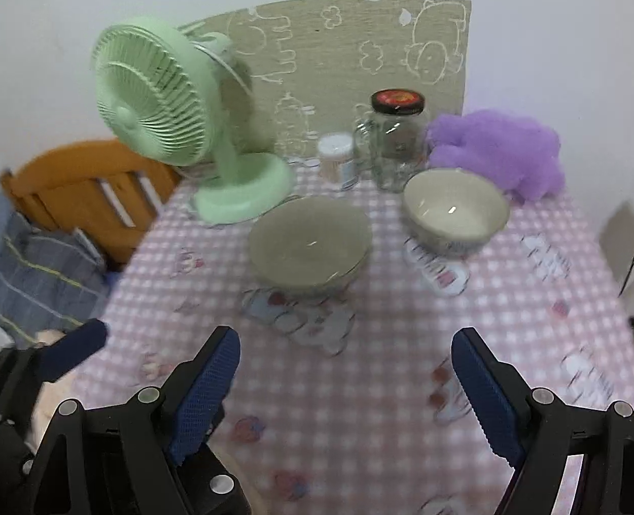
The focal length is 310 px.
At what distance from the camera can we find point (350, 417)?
25.5 centimetres

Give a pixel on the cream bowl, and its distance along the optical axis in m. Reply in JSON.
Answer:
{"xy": [455, 210], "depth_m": 0.360}

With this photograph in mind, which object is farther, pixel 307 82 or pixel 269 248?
pixel 307 82

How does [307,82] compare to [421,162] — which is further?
[307,82]

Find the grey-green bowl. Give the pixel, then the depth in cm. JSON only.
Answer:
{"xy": [311, 245], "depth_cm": 35.5}

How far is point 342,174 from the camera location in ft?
1.451

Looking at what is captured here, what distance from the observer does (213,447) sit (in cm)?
24.9

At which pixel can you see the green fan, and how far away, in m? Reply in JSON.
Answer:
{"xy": [165, 108], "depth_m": 0.268}

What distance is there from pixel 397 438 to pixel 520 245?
284 millimetres

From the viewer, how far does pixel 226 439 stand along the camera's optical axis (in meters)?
0.254

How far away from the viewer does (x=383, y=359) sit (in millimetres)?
287

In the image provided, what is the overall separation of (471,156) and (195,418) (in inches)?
17.65

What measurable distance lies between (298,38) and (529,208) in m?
0.432

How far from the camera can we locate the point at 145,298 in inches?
15.02

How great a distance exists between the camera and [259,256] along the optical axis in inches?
12.60

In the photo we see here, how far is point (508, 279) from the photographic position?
1.042 ft

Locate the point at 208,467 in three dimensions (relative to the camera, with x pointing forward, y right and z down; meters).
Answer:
(0.071, -0.032, 0.060)

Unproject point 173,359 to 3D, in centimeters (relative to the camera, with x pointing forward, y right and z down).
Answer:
(31.7, -16.5, 11.6)

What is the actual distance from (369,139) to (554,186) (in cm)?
29.6
